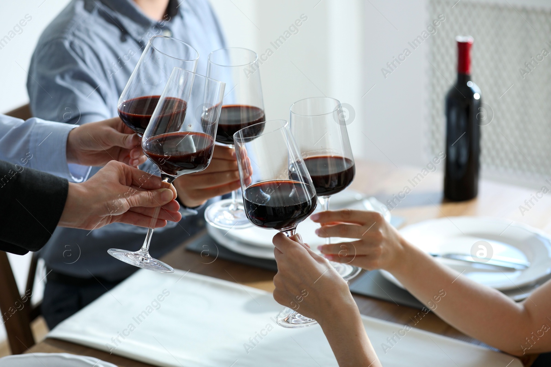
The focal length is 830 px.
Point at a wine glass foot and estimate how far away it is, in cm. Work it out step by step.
Pixel: (140, 260)
Edges: (107, 250), (173, 270)
Size in the image = sqrt((173 - 107)^2 + (270 - 250)^2) = 69 px
Physical size ≈ 8.9 cm
Depth = focal length * physical size / size in the image = 830 * 8.9 / 69 = 107.1 cm
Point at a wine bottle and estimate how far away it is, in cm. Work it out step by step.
Pixel: (462, 130)
Edges: (460, 200), (464, 38)
Size in the image = sqrt((464 - 460)^2 + (200 - 38)^2) = 162 px
Physical size ≈ 28.3 cm
Depth = focal length * physical size / size in the image = 830 * 28.3 / 162 = 145.0 cm
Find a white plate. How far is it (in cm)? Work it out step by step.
Pixel: (307, 228)
Edges: (218, 243), (383, 204)
Size in the image = sqrt((383 - 218)^2 + (243 - 204)^2) = 170 px
Physical size ≈ 27.3 cm
Depth = focal length * physical size / size in the image = 830 * 27.3 / 170 = 133.3 cm
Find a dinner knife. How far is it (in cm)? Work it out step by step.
Pixel: (486, 261)
Edges: (429, 254), (528, 266)
Size in the image = sqrt((528 - 429)^2 + (266 - 254)^2) = 100 px
Physical size ≈ 15.0 cm
Depth = focal length * physical size / size in the image = 830 * 15.0 / 100 = 124.5 cm
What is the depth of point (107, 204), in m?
1.032
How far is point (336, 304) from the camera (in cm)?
96.7
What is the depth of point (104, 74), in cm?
159.4
